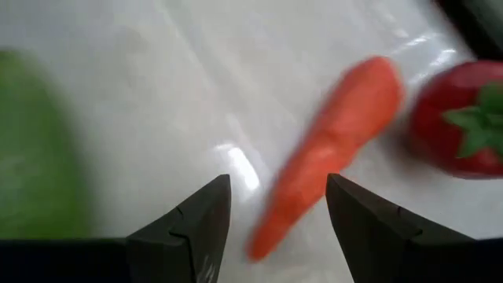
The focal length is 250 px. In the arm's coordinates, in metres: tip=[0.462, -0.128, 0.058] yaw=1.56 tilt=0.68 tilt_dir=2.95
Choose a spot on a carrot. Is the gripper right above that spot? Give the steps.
Carrot: pixel (326, 157)
Spot straight below the gripper: (253, 199)
Error right in the image ~ 0.038 m
Error up in the image ~ 0.021 m
Image right, in the arm's axes = (cos(yaw), sin(yaw)) = (cos(1.56), sin(1.56)) = (0.011, 1.000)
Image up, in the arm's axes = (-sin(yaw), cos(yaw)) = (-1.000, 0.011)
Move = error right * image right + error up * image up = 0.038 * (0.011, 1.000) + 0.021 * (-1.000, 0.011) = (-0.021, 0.038) m
Target = tip + move = (0.462, -0.128) + (-0.021, 0.038) = (0.441, -0.090) m
Length of the move = sqrt((-0.021)**2 + 0.038**2) = 0.043 m
Lined up (within 0.02 m)? 0.043 >= 0.02, so no
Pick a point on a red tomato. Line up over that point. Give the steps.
Red tomato: pixel (460, 117)
Spot straight below the gripper: (253, 199)
Error right in the image ~ 0.110 m
Error up in the image ~ 0.042 m
Image right, in the arm's axes = (cos(yaw), sin(yaw)) = (cos(1.56), sin(1.56)) = (0.011, 1.000)
Image up, in the arm's axes = (-sin(yaw), cos(yaw)) = (-1.000, 0.011)
Move = error right * image right + error up * image up = 0.110 * (0.011, 1.000) + 0.042 * (-1.000, 0.011) = (-0.041, 0.110) m
Target = tip + move = (0.462, -0.128) + (-0.041, 0.110) = (0.421, -0.018) m
Length of the move = sqrt((-0.041)**2 + 0.110**2) = 0.117 m
Lined up already (within 0.02 m)? 0.117 >= 0.02, so no
